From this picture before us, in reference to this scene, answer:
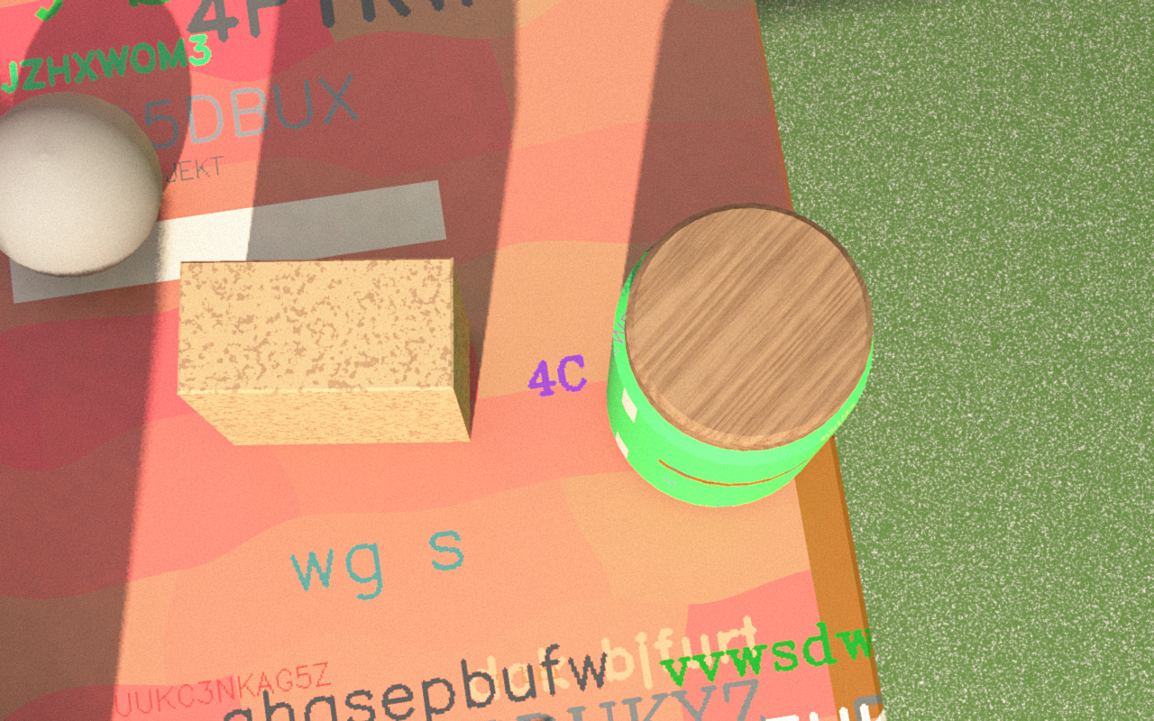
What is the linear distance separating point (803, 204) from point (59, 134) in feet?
2.97

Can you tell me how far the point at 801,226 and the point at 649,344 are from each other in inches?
1.99

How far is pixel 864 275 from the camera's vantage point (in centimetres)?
141.5

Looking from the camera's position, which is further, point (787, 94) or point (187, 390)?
point (787, 94)

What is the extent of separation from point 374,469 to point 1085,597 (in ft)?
2.87

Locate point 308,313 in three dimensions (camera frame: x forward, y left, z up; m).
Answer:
(0.529, 0.072, 0.013)

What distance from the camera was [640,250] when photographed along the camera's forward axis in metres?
0.63

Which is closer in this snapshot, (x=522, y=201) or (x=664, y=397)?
(x=664, y=397)

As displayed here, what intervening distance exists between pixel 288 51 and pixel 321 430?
0.13 m

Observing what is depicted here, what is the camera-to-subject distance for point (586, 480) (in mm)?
615

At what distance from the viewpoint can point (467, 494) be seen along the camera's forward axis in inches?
24.19

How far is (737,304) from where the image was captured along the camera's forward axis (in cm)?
50.5

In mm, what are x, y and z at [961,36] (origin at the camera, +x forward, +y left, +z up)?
(1450, -283, 239)

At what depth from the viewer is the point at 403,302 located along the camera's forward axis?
53.0 cm

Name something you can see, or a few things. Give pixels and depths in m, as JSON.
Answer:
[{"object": "box", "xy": [325, 350], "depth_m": 0.527}, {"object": "ball", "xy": [75, 185], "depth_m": 0.577}]

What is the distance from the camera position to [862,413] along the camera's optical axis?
139.6cm

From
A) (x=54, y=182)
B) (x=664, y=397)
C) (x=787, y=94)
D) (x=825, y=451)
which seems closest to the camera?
(x=664, y=397)

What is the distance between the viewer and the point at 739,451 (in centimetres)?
51.5
